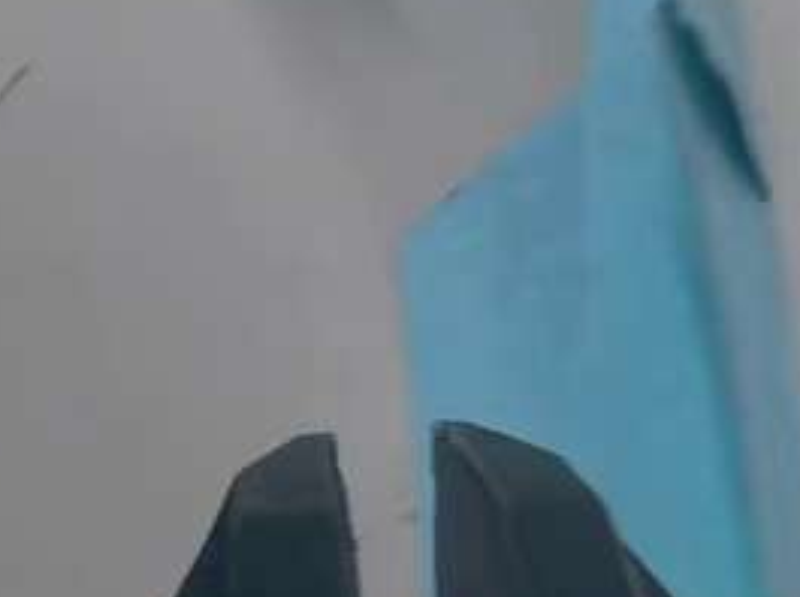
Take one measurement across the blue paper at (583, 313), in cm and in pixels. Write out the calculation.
True span: about 5.3 cm
Edge pixels: (408, 330), (784, 295)
Span in pixels = sqrt((784 - 408)^2 + (330 - 295)^2) = 378 px
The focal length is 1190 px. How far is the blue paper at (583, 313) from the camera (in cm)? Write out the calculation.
Distance = focal length * true span / span in pixels = 1190 * 5.3 / 378 = 16.7 cm
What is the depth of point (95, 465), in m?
0.17
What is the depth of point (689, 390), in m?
0.15
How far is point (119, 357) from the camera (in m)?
0.18
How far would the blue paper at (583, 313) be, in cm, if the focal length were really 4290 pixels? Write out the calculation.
Distance = focal length * true span / span in pixels = 4290 * 5.3 / 378 = 60.2 cm
